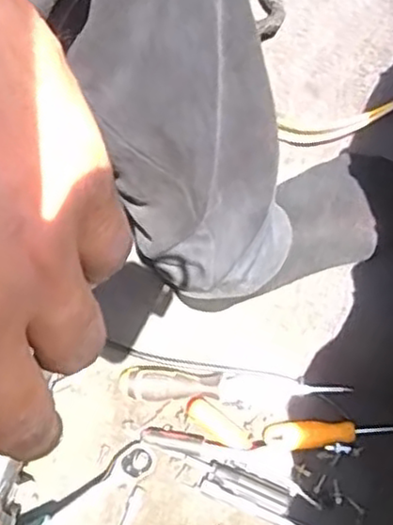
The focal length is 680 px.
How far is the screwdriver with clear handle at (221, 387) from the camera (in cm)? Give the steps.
Opposite edges: (118, 387), (353, 389)
Actual size ~ 24.6 cm
Size in the image = sqrt((353 - 118)**2 + (389 - 387)**2) = 235 px
Distance from the camera = focal length * actual size / size in the image = 680 * 24.6 / 235 = 71.2 cm
